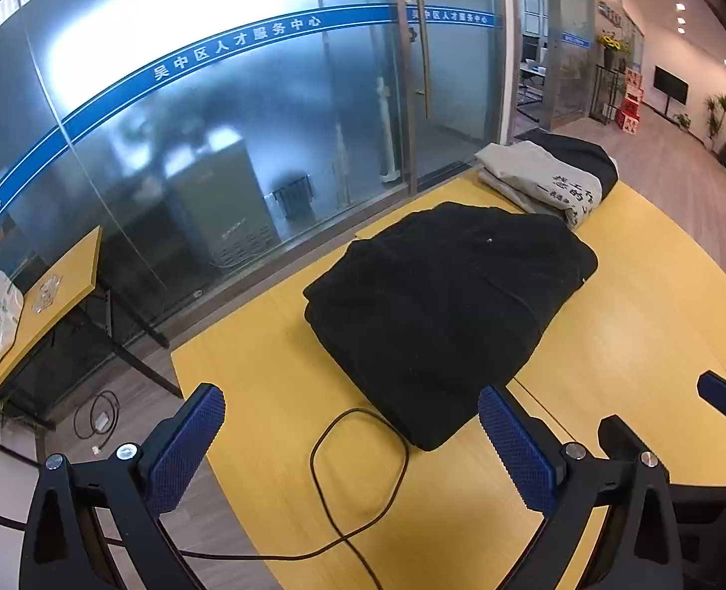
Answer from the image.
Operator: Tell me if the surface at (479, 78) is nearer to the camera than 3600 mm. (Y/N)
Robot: Y
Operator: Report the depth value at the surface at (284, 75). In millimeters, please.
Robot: I'd say 1119 mm.
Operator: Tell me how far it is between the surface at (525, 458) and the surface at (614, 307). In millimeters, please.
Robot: Close to 579 mm.
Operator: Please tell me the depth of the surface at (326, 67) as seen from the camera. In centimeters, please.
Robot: Somewhere near 119.2 cm.
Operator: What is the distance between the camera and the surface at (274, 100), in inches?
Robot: Looks like 46.6 in.
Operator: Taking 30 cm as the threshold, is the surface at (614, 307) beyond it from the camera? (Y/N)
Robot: Y
